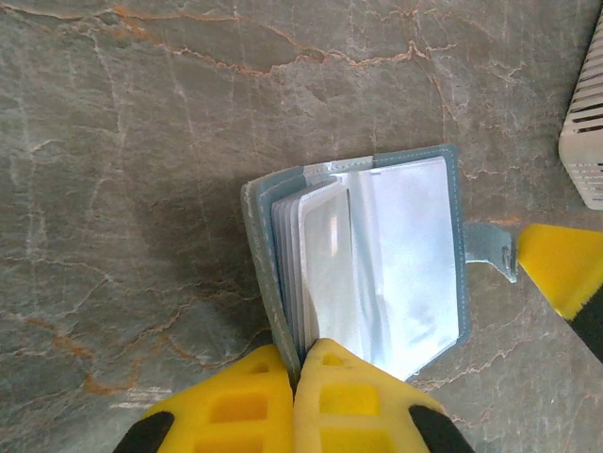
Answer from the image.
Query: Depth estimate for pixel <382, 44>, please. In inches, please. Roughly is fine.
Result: 6 inches.
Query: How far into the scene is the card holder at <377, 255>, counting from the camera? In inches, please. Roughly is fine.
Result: 6 inches.
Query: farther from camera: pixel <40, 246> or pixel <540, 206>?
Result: Pixel <540, 206>.
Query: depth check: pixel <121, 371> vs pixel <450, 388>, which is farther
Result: Pixel <450, 388>.
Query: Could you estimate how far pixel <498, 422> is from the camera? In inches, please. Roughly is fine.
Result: 9 inches.
